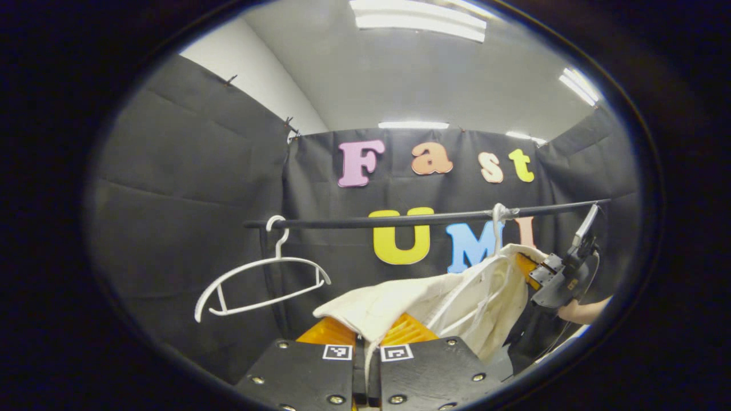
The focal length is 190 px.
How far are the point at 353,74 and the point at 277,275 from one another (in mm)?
2442

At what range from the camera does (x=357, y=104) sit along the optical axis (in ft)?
7.856

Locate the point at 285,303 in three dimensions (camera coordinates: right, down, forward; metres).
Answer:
(-0.456, 0.625, 0.845)

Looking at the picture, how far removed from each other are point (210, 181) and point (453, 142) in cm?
140.6

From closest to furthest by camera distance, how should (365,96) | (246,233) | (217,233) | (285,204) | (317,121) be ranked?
(217,233)
(246,233)
(285,204)
(365,96)
(317,121)

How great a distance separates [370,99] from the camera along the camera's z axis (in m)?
2.251

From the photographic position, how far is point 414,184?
1038mm

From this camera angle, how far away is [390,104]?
2341mm

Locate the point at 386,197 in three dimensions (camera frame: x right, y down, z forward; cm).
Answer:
(12.3, -6.6, 104.2)

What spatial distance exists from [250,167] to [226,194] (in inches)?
9.58

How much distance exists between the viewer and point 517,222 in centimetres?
86.9

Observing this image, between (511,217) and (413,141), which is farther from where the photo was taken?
(413,141)

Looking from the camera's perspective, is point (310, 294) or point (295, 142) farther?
point (295, 142)

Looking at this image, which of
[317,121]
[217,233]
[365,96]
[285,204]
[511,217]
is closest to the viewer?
[511,217]

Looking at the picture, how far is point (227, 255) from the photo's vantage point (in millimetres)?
587

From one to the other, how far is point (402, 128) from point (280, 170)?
0.897m

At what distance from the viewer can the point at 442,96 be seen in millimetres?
1965

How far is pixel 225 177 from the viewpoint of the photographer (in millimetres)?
628

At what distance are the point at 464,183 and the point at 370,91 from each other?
203.9 cm

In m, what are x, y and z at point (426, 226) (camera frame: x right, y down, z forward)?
(0.332, 0.112, 0.933)

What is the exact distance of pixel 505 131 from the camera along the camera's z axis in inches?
96.02

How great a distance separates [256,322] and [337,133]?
1.405 m

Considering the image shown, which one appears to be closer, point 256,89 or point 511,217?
point 511,217
